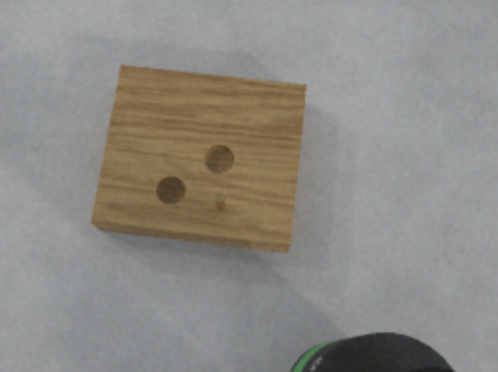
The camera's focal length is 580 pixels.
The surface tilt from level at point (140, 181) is 0°.
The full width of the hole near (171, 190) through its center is 1.5 cm.
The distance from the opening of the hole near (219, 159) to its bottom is 0.6 cm.
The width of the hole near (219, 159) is 1.6 cm.
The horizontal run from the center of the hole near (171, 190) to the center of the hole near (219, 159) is 3.0 cm.
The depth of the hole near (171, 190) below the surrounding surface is 0.9 cm.
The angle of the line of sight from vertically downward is 17°.
